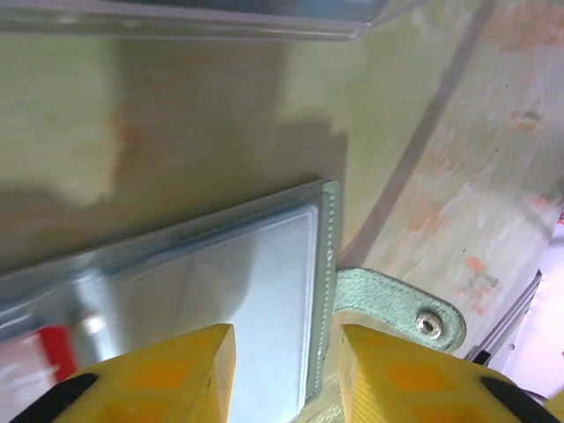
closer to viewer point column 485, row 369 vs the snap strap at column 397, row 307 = Point column 485, row 369.
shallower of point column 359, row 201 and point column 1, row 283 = Point column 1, row 283.
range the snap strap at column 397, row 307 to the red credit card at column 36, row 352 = 4.5 inches.
